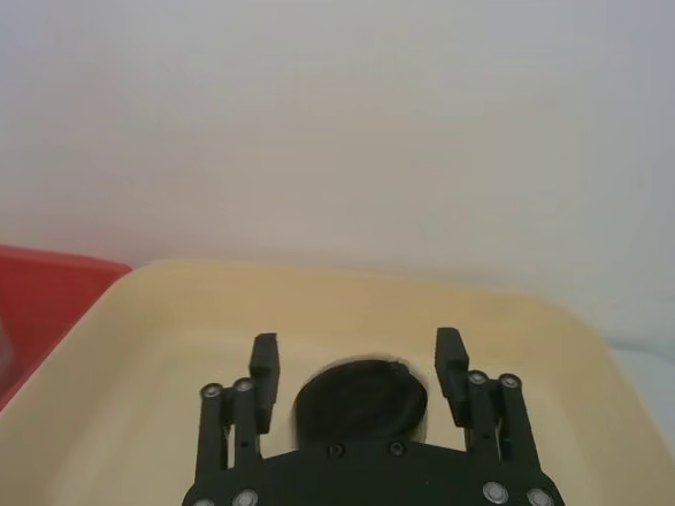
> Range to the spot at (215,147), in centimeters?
Depth: 36.5 cm.
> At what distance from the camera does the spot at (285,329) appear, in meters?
It's about 0.384 m away.
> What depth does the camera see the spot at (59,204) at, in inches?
I'd say 16.3 in.
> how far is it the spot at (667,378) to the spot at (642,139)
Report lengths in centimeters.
approx 22.7 cm
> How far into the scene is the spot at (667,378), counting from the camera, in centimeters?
Around 40.0 cm.
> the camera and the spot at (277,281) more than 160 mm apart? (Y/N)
Y
